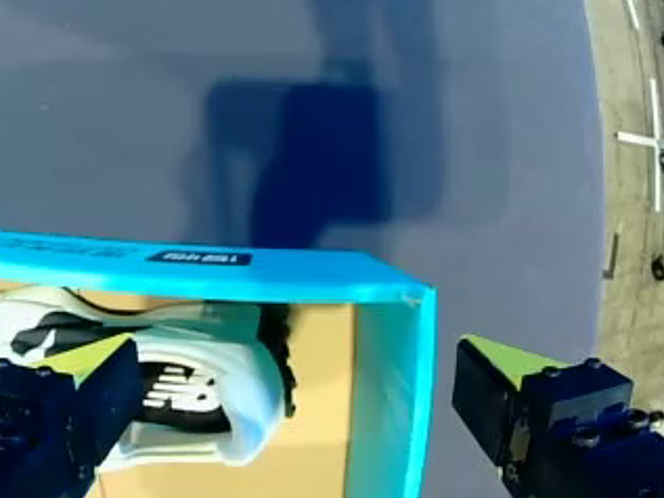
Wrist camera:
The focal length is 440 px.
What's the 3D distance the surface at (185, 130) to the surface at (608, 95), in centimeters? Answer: 140.7 cm
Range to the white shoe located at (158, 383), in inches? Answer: 10.4 in
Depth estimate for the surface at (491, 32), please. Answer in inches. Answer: 13.0 in
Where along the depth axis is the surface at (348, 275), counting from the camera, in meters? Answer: 0.213 m
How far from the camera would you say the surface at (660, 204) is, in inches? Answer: 49.8 in
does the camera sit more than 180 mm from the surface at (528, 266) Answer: yes
